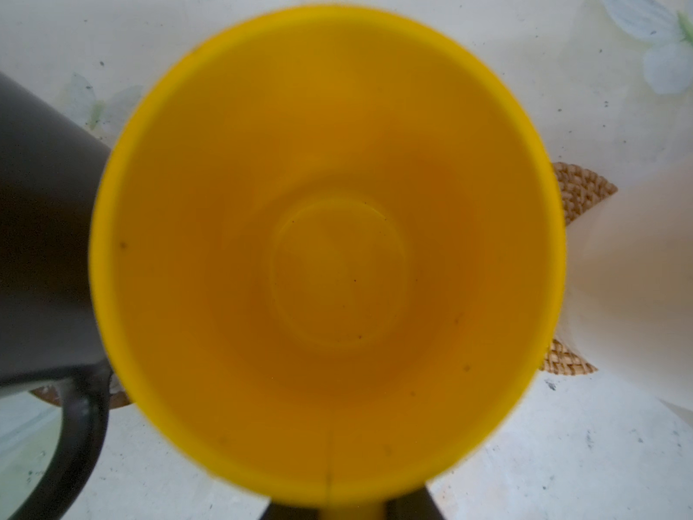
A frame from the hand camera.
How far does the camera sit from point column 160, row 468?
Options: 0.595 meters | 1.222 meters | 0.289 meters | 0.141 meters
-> 0.141 meters
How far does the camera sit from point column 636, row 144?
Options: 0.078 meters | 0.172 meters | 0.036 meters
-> 0.172 meters
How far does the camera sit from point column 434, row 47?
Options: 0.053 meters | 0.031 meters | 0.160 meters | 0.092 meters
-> 0.053 meters
